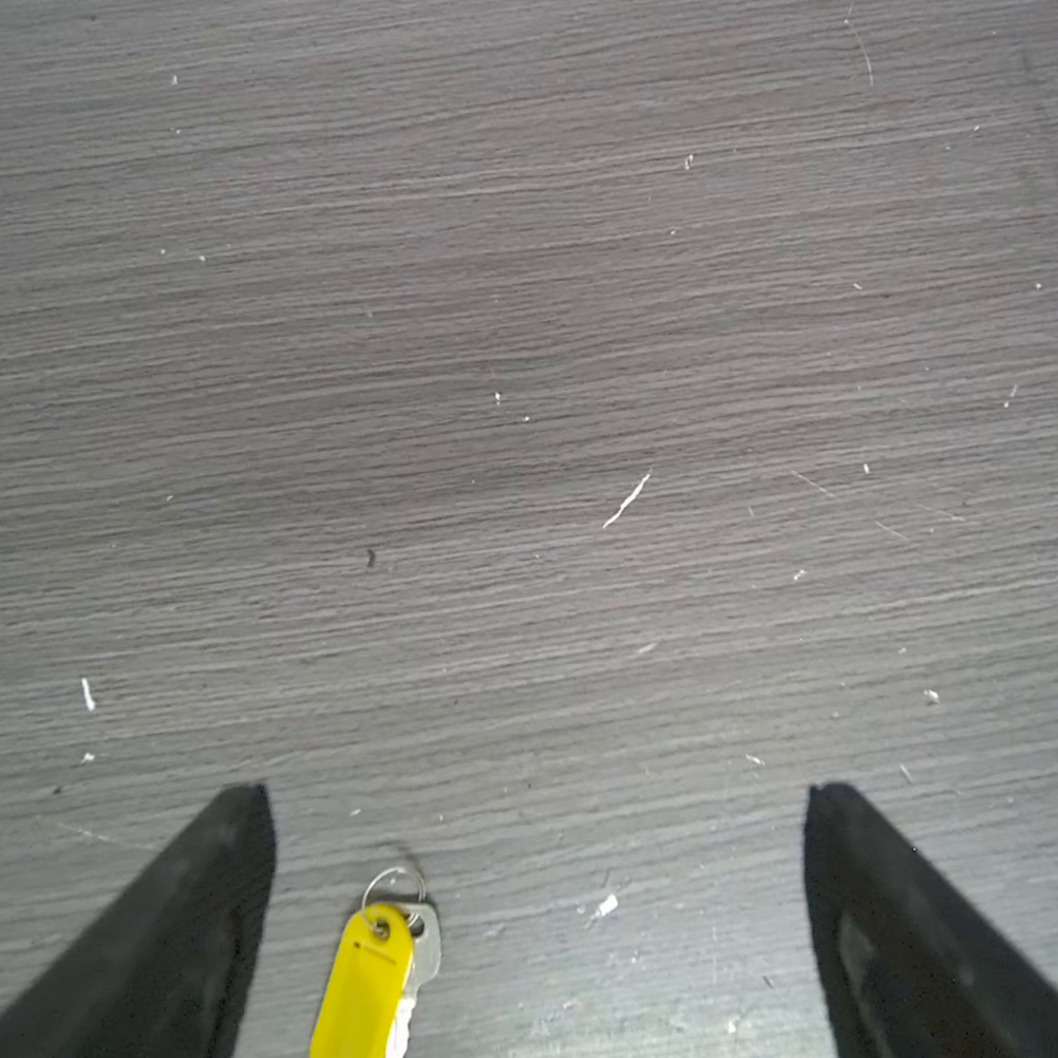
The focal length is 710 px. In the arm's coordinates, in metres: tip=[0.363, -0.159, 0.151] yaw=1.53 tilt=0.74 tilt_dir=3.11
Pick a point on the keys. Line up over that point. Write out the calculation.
Keys: at (367, 983)
Where the gripper would land: (524, 721)
Error right in the picture ≈ -0.047 m
Error up in the picture ≈ -0.068 m
Picture right, in the arm's axes = (cos(yaw), sin(yaw)) = (cos(1.53), sin(1.53)) = (0.041, 0.999)
Picture up, in the arm's axes = (-sin(yaw), cos(yaw)) = (-0.999, 0.041)
Move = error right × picture right + error up × picture up = -0.047 × (0.041, 0.999) + (-0.068) × (-0.999, 0.041) = (0.066, -0.050) m
New position = tip + move = (0.363, -0.159) + (0.066, -0.050) = (0.429, -0.209) m
Length of the move = √(0.066² + (-0.050)²) = 0.083 m
Already lined up (within 0.02 m)? 0.083 ≥ 0.02, so no
